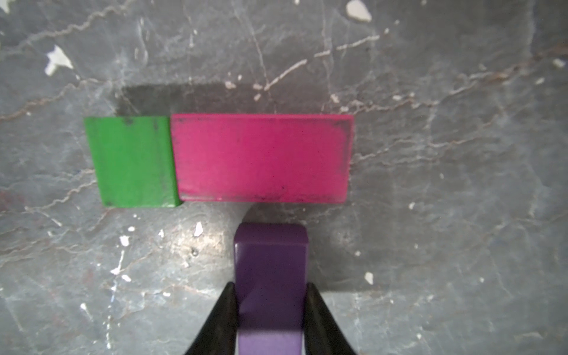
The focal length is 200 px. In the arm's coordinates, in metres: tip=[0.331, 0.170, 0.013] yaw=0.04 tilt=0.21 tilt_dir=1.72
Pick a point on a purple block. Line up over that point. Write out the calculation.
Purple block: at (270, 254)
Spot straight below the gripper: (274, 291)
Gap right in the picture ~ -0.002 m
Gap up in the picture ~ 0.026 m
Picture right, in the arm's axes = (cos(yaw), sin(yaw)) = (cos(0.04), sin(0.04)) = (0.999, 0.040)
Picture up, in the arm's axes = (-sin(yaw), cos(yaw)) = (-0.040, 0.999)
Move = gap right * picture right + gap up * picture up = -0.002 * (0.999, 0.040) + 0.026 * (-0.040, 0.999) = (-0.003, 0.026) m
Target = tip + move = (0.331, 0.170) + (-0.003, 0.026) = (0.328, 0.196) m
Distance to move = sqrt((-0.003)**2 + 0.026**2) = 0.026 m
Lined up before moving (within 0.02 m)? 0.026 >= 0.02, so no
